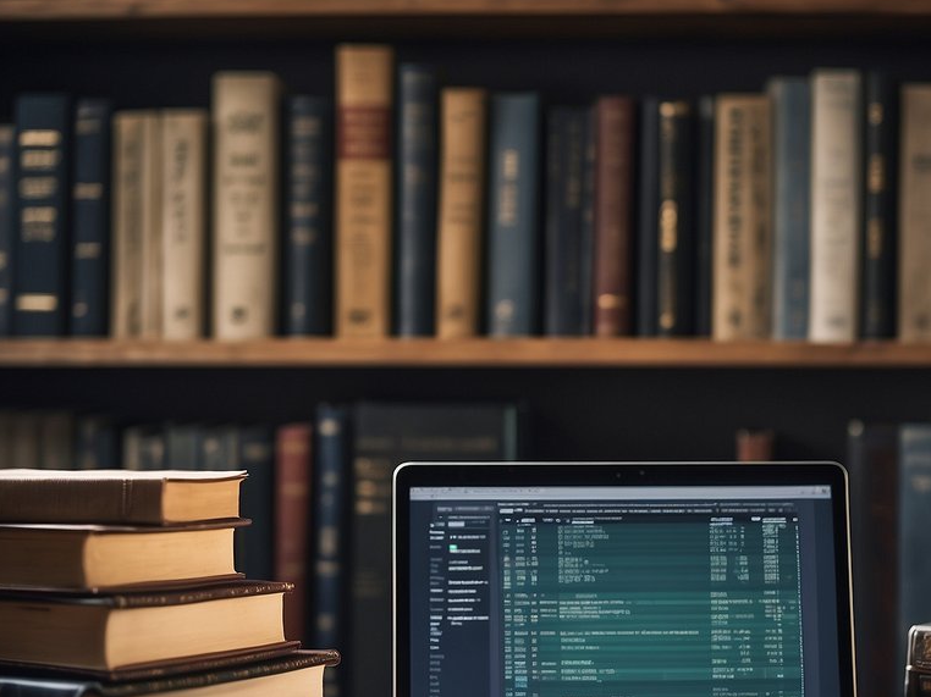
**Does the camera see the blue book @ x=879, y=210 from a shorter distance than the laptop @ x=628, y=663? Write 1 for yes and 0 for no.**
0

**Estimate how far from the lens the beige book @ x=363, y=189 is. Measure in meters.**
about 1.99 m

**Taking 2.7 m as the threshold, is the spot at x=491, y=625 beyond it from the camera? Write 1 for yes and 0 for no.**
0

**Camera-to-spot at x=119, y=298 range? Measure in meters.**
about 2.01 m

**Compute the norm of the vector from the laptop @ x=628, y=663 to the beige book @ x=363, y=189. Measure in meters.**
about 0.75 m

**Can you tell how far the spot at x=866, y=498 is from the camera? Measure in meters.**
about 2.01 m

**how far away is the blue book @ x=879, y=210 from the spot at x=585, y=46
Measure in meters.**
about 0.40 m

